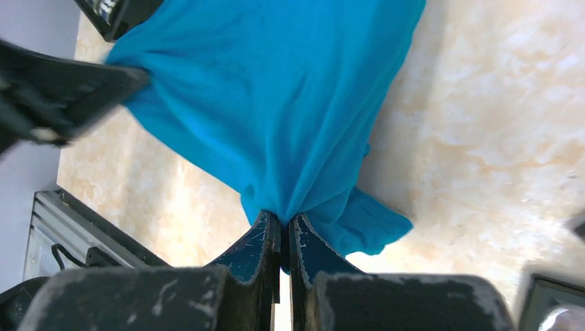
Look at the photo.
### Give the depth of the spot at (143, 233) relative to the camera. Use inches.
It's roughly 17.3 inches from the lens.

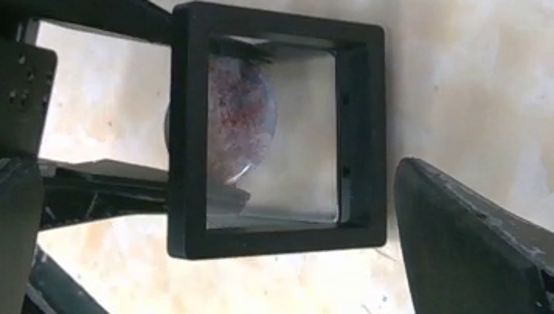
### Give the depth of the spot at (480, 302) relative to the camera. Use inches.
It's roughly 4.1 inches from the lens.

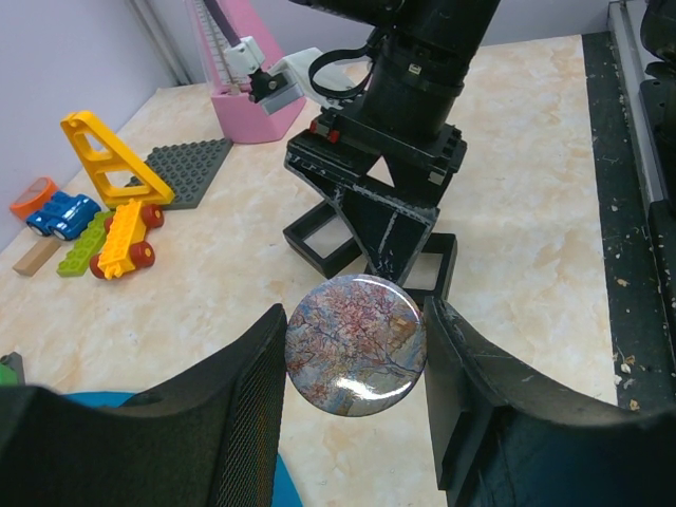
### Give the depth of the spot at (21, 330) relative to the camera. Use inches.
It's roughly 19.5 inches from the lens.

